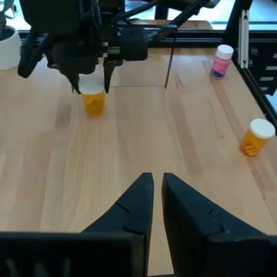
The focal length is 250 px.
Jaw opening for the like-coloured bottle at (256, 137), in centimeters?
4.4 cm
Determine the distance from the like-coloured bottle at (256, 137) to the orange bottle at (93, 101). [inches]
12.1 in
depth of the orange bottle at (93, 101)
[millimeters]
457 mm
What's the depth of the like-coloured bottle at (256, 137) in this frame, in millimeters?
457 mm
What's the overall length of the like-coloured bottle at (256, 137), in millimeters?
75 mm
